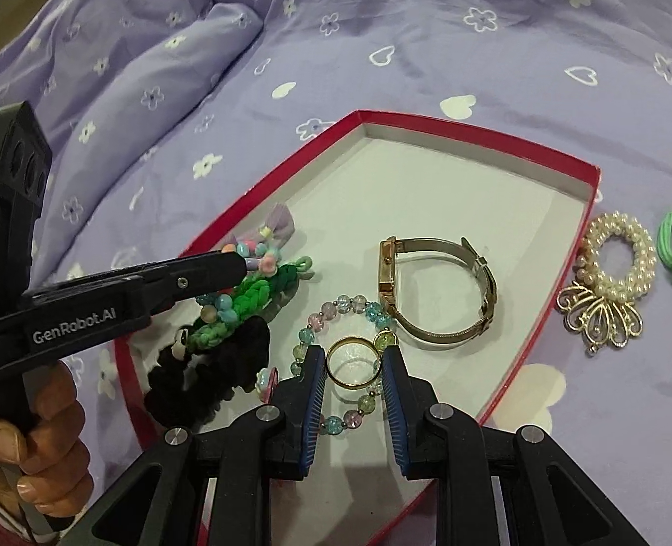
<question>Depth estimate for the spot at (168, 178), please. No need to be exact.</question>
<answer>0.36 m</answer>
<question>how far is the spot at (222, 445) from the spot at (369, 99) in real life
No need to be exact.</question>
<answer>0.33 m</answer>
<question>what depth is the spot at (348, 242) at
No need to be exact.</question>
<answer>0.19 m</answer>
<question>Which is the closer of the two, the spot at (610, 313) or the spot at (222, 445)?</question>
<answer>the spot at (222, 445)</answer>
